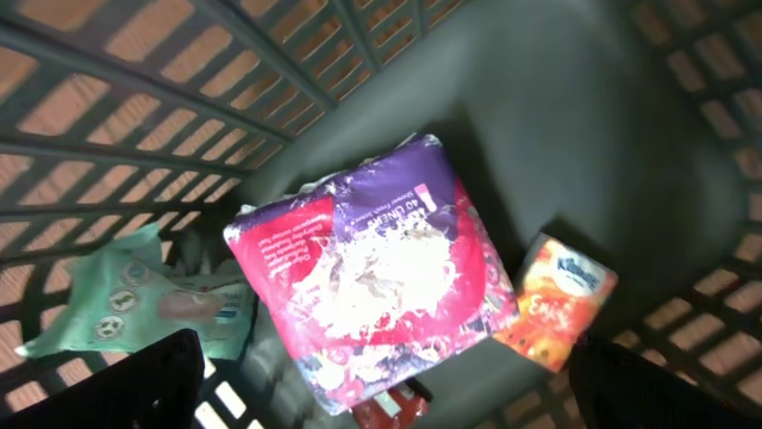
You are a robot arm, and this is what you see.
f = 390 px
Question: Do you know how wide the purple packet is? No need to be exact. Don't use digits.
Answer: thirteen centimetres

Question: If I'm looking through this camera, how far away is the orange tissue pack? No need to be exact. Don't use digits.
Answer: twenty-four centimetres

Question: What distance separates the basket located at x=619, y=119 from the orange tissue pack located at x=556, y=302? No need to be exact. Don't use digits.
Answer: twelve centimetres

